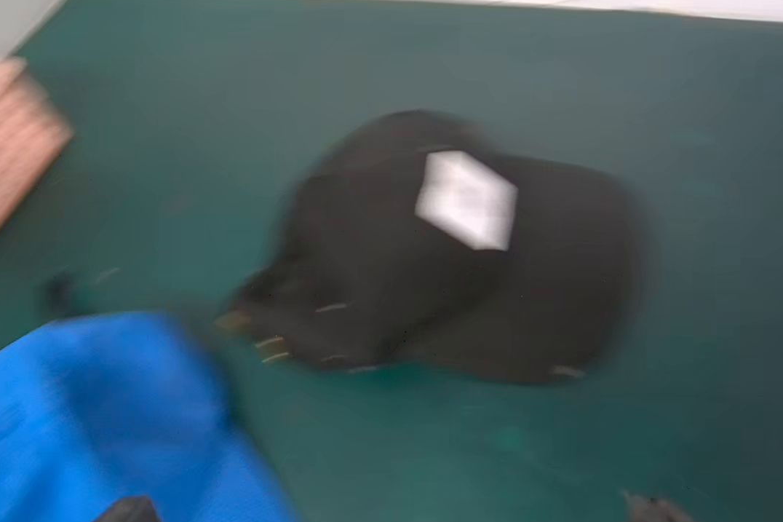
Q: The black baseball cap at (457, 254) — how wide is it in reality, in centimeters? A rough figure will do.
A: Around 16 cm
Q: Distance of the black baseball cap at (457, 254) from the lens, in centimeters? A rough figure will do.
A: Around 30 cm
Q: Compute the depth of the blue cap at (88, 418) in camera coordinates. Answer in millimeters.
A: Around 304 mm
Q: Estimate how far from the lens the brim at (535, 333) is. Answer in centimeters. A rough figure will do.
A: Around 31 cm
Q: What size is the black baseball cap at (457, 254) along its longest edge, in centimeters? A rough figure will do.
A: Around 24 cm
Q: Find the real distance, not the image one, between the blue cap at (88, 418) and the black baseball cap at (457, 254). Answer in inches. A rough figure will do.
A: Around 10 in
